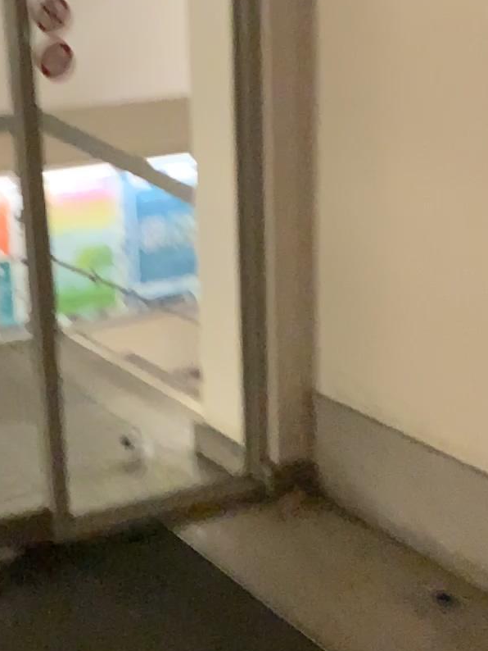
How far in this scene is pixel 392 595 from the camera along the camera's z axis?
323 cm

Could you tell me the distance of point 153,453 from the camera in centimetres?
408

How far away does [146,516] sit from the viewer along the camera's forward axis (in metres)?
3.72

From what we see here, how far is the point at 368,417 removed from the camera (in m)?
3.56

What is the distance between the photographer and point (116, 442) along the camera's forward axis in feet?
13.6

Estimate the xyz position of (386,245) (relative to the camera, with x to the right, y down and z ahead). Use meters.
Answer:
(0.36, -0.20, 3.36)

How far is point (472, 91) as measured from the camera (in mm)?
2971

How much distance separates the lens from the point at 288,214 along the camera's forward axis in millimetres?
3564

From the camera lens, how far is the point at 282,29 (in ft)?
11.4

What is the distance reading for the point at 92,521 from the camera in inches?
144
